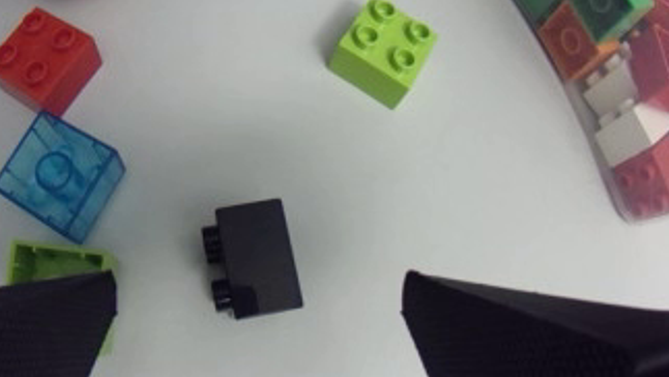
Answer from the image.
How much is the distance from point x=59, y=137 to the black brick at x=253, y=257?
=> It comes to 0.075 m.
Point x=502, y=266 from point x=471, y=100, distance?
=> Close to 0.072 m.
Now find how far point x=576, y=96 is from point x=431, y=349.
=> I get 0.170 m.
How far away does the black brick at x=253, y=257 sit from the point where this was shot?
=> Its depth is about 0.126 m.
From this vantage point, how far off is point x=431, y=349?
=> About 0.095 m.
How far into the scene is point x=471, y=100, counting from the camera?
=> Looks like 0.198 m.
